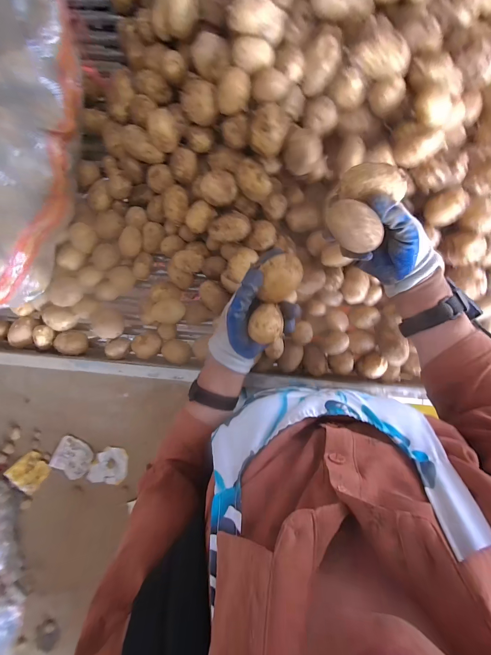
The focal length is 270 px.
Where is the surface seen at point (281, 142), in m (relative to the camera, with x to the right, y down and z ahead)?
(0.059, -0.303, 0.440)

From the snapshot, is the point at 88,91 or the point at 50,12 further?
the point at 88,91

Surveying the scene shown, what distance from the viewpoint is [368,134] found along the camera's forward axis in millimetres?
467

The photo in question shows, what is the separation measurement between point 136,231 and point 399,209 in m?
0.461

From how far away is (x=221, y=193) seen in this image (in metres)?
0.471

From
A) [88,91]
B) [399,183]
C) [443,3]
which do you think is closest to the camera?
[399,183]

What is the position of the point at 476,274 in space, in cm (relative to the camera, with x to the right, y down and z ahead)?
(41.7, -9.6, 48.5)

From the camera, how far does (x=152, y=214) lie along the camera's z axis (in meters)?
0.555

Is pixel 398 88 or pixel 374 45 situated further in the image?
pixel 398 88

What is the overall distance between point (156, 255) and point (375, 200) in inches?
17.53

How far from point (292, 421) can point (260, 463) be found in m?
0.052

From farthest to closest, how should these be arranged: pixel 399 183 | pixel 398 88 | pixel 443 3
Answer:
pixel 443 3
pixel 398 88
pixel 399 183

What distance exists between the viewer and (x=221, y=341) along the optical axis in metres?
0.383

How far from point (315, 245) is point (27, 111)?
51.9 centimetres

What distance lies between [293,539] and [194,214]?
48.0 cm

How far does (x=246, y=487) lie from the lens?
0.775 ft

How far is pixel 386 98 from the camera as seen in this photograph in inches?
16.35

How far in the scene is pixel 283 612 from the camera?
0.138 m

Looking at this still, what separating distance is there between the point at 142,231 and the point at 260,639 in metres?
0.579

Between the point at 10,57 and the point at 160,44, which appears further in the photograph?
the point at 160,44

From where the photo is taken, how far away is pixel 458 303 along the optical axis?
13.59 inches

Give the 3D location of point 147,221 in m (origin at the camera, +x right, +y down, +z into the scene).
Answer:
(-0.200, -0.215, 0.548)

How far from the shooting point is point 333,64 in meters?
0.405
